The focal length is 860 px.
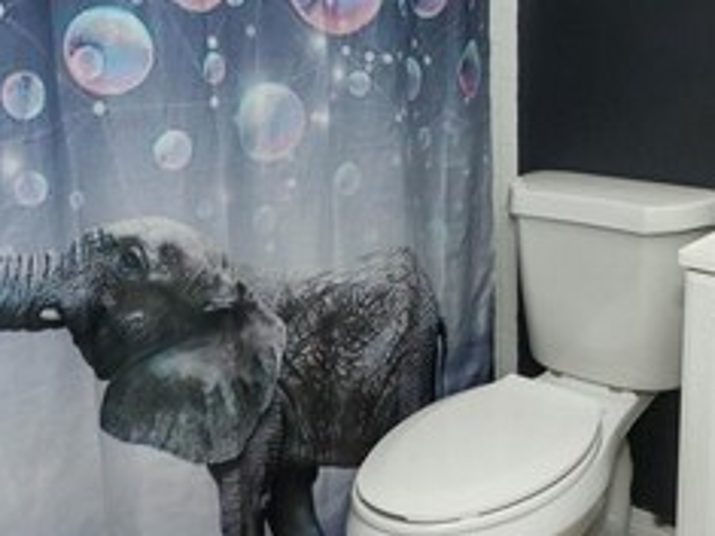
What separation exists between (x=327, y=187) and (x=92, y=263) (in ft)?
1.32

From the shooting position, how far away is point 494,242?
192 cm

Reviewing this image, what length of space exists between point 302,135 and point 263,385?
430 mm

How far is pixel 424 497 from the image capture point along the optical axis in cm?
137

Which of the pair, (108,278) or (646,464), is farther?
(646,464)

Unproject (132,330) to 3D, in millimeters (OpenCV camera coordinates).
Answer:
(-310, 83, 1419)

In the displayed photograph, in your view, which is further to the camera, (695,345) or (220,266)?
(220,266)

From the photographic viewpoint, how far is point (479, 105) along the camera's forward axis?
179 cm

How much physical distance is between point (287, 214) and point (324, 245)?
0.33ft

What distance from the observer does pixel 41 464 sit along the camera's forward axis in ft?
4.49

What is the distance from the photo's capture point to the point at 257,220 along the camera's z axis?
4.93ft

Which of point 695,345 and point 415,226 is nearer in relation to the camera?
point 695,345

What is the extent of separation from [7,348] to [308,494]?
64cm

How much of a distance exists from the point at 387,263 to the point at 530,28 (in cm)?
60

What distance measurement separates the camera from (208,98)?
1398 mm

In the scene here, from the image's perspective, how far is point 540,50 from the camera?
180 centimetres

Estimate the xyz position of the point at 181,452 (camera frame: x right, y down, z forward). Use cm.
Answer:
(-25, 28, 152)

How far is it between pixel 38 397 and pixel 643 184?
1.08 meters

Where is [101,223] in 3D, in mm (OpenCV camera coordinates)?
(-341, -71, 1350)

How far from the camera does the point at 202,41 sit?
137cm

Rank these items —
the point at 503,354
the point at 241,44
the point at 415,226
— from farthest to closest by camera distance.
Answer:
the point at 503,354
the point at 415,226
the point at 241,44

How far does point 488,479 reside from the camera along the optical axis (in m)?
1.38

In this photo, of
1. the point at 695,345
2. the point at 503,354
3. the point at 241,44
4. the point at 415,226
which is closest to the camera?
the point at 695,345
